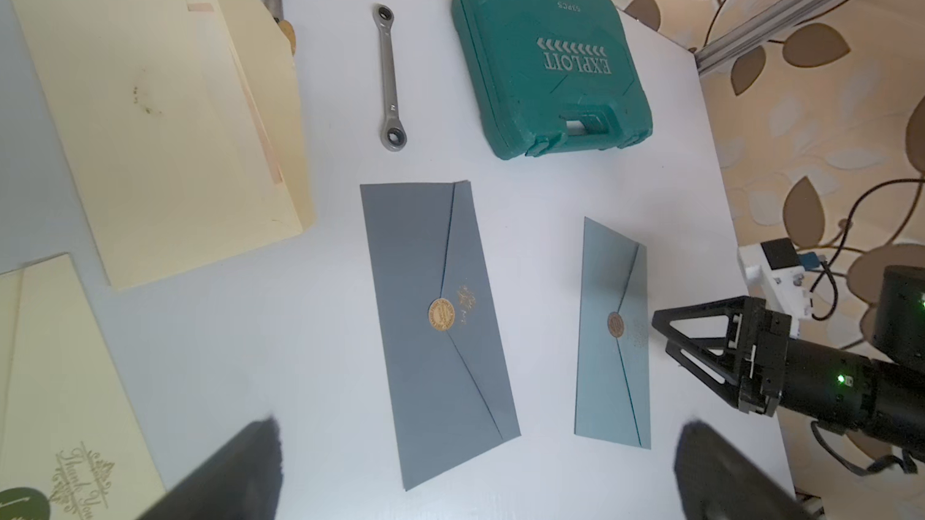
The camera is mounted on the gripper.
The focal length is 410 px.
**To grab the blue-grey envelope near column 613, row 302, do I steer left or right?**
right

**What's the lateral misalignment of the round bronze sticker near column 442, row 315 relative to the jaws? Give it in mm. No need to be exact.**
left by 32 millimetres

**how far ahead along the gripper direction is the blue-grey envelope near column 613, row 302
Give it in mm. No need to be exact.**
315 millimetres

**Would moving the gripper 90 millimetres in its pointing direction leave it still before the round bronze sticker near column 442, row 315? True or false?**
true

